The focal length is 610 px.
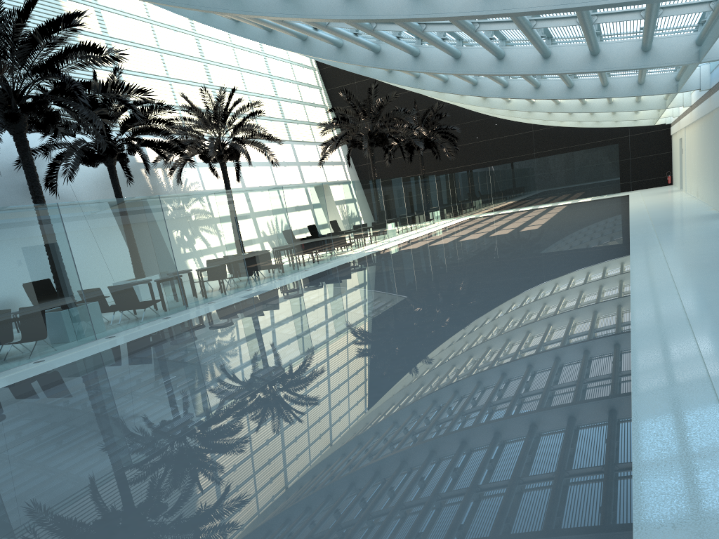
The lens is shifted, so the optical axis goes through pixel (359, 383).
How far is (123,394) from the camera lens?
751cm

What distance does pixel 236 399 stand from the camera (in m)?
6.47

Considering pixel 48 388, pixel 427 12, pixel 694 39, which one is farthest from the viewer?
pixel 694 39

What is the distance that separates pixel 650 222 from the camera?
55.3ft

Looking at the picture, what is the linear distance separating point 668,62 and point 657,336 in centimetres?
896

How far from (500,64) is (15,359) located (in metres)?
11.4

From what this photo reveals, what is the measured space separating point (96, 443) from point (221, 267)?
10764 millimetres

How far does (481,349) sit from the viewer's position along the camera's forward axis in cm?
681

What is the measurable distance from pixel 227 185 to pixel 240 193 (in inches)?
291

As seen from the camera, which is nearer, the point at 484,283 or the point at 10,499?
the point at 10,499

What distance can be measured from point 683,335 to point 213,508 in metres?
4.75

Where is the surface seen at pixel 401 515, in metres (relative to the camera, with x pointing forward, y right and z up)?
(3.54, 0.25, -0.76)

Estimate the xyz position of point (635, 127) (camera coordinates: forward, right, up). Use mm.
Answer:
(33853, 15279, 14163)

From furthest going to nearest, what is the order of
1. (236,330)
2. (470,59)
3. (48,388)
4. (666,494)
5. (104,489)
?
(470,59)
(236,330)
(48,388)
(104,489)
(666,494)

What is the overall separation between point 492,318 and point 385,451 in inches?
171

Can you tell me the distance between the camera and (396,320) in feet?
30.4

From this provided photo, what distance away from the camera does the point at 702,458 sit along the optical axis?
11.7 ft

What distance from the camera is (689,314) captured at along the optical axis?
6633 millimetres

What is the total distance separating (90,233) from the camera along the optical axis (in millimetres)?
12077

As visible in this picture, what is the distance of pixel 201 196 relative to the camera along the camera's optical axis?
1522cm

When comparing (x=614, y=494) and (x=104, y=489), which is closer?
(x=614, y=494)

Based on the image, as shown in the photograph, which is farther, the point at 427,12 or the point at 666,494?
the point at 427,12

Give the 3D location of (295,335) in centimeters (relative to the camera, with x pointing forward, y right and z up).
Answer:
(946, -99, 75)
